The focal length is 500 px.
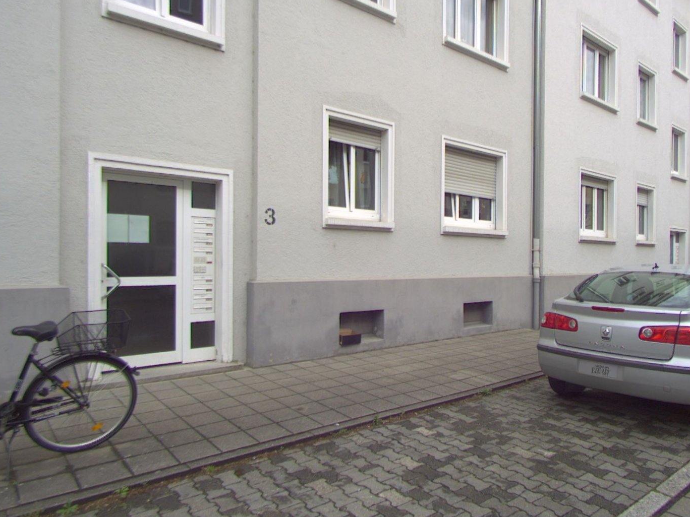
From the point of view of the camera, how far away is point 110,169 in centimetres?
566

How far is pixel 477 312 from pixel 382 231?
9.29 ft

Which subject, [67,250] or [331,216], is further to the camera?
[331,216]

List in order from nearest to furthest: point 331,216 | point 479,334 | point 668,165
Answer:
1. point 331,216
2. point 479,334
3. point 668,165

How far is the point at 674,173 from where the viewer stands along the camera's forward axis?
14.1 metres

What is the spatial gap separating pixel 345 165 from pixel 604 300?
418cm

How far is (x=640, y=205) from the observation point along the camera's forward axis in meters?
13.0

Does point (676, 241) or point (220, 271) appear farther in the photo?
point (676, 241)

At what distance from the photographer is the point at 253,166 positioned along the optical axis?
20.9ft

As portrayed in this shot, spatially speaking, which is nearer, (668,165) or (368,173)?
(368,173)

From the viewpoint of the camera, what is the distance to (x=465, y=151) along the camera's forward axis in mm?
8883

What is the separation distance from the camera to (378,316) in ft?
24.9

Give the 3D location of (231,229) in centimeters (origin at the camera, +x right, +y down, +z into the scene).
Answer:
(-137, -34, 621)

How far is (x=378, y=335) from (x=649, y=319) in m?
4.08

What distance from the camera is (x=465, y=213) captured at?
9.98 m

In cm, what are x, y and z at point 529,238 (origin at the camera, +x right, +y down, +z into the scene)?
(372, -39, 984)

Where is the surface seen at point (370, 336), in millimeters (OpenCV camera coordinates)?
(387, 1131, 7491)

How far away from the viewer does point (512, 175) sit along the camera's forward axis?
9511mm

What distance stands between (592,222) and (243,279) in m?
8.83

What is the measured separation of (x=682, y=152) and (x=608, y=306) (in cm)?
1386

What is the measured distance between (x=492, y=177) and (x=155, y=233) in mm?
6182

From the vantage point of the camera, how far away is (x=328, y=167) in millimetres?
7370

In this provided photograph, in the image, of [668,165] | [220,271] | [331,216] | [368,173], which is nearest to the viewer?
[220,271]
